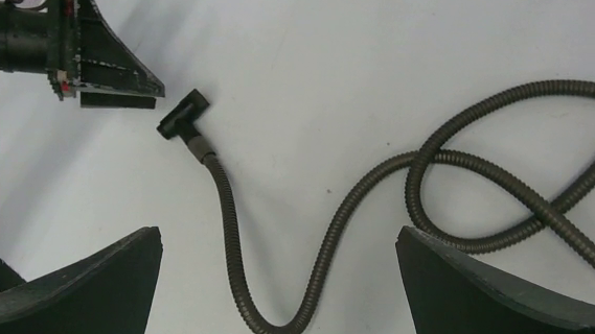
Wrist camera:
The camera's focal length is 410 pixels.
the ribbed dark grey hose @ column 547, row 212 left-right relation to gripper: right
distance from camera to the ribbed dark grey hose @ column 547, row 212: 31.1 cm
